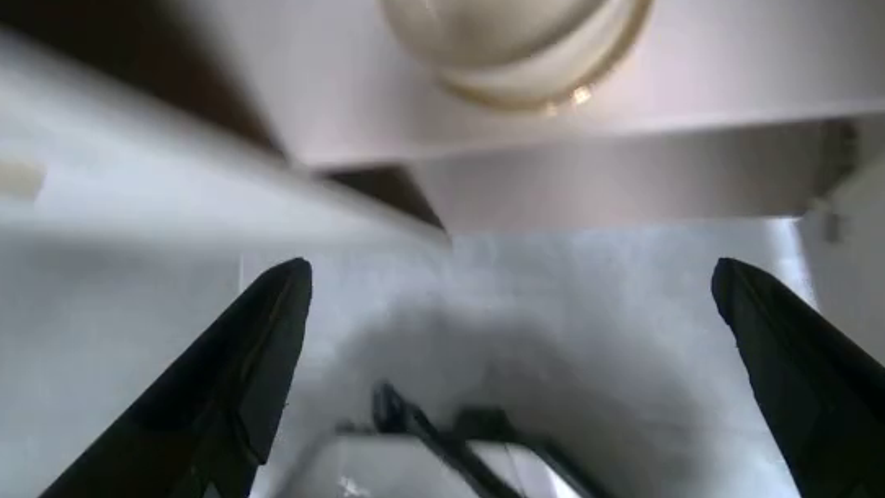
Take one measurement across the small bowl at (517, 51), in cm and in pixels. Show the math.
Actual span: about 12.8 cm
Opposite edges: (410, 51), (626, 51)
Span in pixels = 626 - 410 = 216 px
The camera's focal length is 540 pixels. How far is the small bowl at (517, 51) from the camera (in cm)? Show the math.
Depth = focal length * actual span / span in pixels = 540 * 12.8 / 216 = 32.0 cm
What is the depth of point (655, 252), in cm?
63.6
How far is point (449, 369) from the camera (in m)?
0.75
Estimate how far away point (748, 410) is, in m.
0.64
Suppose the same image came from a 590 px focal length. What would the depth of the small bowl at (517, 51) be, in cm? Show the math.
Depth = focal length * actual span / span in pixels = 590 * 12.8 / 216 = 35.0 cm
